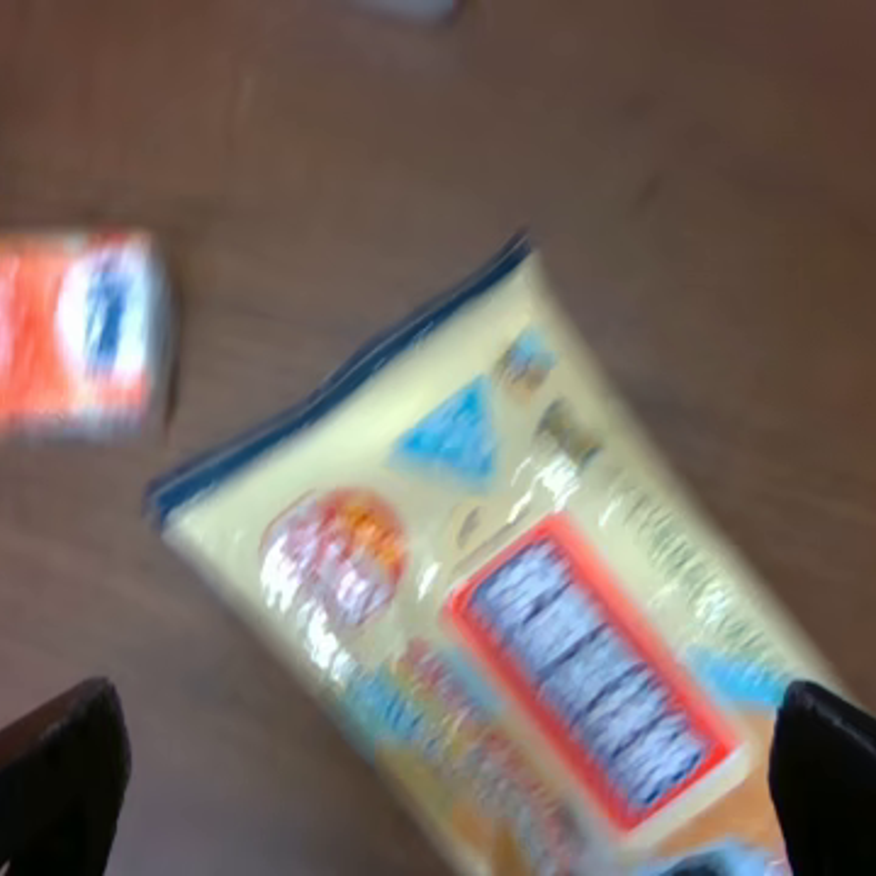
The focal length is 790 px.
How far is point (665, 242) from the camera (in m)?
0.272
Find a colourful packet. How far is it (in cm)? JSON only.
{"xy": [27, 315], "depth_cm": 22.2}
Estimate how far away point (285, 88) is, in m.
0.264
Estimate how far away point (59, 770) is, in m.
0.080
